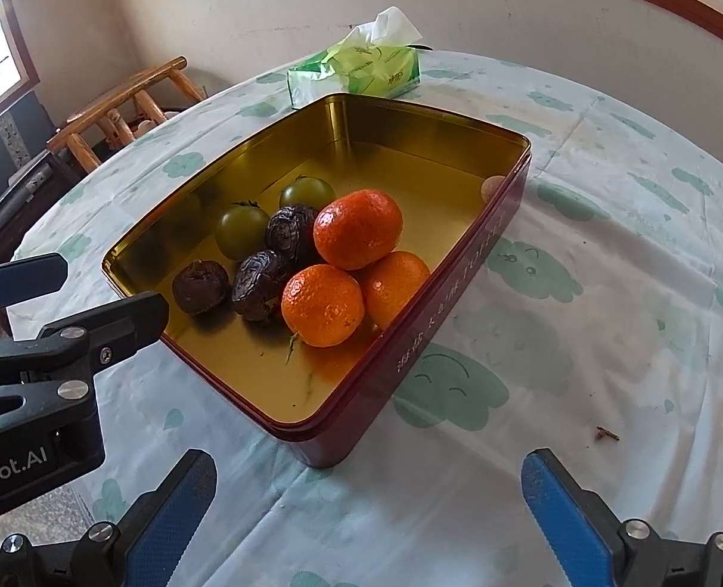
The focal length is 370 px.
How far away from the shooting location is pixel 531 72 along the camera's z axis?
46.7 centimetres

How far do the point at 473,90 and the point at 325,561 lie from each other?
49.2cm

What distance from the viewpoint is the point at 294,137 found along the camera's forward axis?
27.9cm

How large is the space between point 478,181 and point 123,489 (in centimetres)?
30.9

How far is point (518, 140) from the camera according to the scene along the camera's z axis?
22.1 centimetres

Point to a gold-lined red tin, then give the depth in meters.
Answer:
(431,311), 0.158 meters

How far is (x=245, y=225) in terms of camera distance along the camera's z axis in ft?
0.70

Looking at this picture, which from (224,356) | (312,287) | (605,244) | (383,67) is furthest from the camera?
(383,67)

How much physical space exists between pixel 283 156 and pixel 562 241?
0.22 m

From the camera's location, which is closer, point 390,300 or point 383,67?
point 390,300

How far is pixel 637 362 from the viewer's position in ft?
0.53

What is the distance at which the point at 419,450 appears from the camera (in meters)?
0.15

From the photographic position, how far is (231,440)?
0.519 feet

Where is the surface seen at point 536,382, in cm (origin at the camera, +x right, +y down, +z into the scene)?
(8.6, 4.2, 16.2)

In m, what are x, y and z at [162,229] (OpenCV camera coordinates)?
(-0.130, -0.046, 0.214)

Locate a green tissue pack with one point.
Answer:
[357, 76]

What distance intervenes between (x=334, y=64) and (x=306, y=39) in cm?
106.3

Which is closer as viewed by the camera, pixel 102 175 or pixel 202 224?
pixel 202 224

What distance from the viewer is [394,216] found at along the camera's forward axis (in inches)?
6.46
